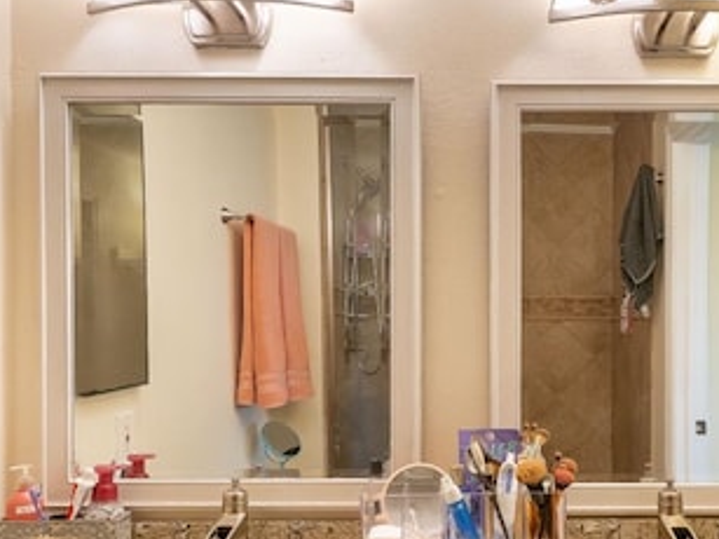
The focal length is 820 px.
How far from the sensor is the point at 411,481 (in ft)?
4.61

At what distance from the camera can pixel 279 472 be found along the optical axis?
149 cm

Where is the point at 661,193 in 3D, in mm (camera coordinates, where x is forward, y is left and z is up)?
(1446, -550, 139)

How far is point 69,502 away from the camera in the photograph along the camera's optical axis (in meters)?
1.52

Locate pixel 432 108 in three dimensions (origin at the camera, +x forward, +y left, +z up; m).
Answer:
(1.53, -0.14, 0.29)

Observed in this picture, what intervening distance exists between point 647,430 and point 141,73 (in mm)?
1119

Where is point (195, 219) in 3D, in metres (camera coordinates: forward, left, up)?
(1.54, 0.29, 0.09)

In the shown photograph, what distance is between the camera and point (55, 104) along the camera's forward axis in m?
1.59

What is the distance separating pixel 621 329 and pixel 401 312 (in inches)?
15.7

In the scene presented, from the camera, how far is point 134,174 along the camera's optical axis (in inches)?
62.0

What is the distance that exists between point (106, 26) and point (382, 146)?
54cm

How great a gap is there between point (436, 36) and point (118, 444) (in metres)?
0.94

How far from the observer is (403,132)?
1.51 metres

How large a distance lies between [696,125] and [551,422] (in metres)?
0.60

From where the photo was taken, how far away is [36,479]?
5.05 ft

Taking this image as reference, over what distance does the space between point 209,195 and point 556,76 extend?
66 centimetres

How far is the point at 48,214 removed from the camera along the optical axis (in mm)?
1578

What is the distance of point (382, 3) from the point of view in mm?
1550
